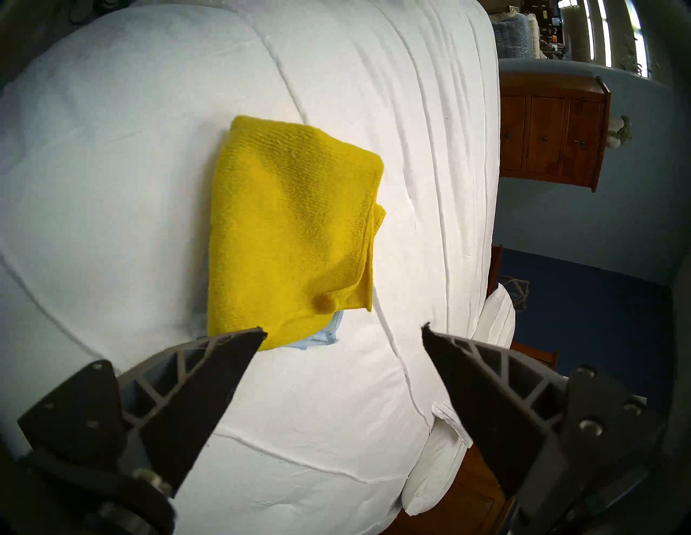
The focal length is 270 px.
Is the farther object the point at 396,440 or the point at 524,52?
the point at 524,52

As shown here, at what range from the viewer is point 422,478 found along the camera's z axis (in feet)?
3.082

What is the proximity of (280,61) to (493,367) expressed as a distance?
238mm

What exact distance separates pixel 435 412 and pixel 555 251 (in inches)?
85.40

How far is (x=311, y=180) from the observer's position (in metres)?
0.162

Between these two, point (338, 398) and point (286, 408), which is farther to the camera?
point (338, 398)

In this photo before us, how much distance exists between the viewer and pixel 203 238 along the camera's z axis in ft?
0.527

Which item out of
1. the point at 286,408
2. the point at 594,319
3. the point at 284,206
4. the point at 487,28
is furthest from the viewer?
the point at 594,319

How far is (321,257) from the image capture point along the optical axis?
195mm

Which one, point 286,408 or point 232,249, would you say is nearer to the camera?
point 232,249

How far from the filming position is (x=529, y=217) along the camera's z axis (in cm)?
214.6

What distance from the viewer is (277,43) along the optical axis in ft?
0.604

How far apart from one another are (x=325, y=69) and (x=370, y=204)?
0.132 metres

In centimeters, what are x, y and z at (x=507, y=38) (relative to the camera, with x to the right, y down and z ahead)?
(181.1, -244.5, 227.6)

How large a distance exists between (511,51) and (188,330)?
150.28 inches

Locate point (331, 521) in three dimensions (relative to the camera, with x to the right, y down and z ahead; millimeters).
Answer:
(-21, 508, 427)

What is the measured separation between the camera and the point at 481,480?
128.3 centimetres

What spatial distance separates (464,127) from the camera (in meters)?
0.476

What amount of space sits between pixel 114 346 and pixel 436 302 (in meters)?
0.583

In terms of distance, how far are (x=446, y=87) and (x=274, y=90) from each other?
345 mm

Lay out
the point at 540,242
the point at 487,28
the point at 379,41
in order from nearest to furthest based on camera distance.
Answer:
the point at 379,41
the point at 487,28
the point at 540,242

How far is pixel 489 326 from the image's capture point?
1311 millimetres

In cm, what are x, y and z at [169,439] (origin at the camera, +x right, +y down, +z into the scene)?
(-4.4, 4.5, 5.7)
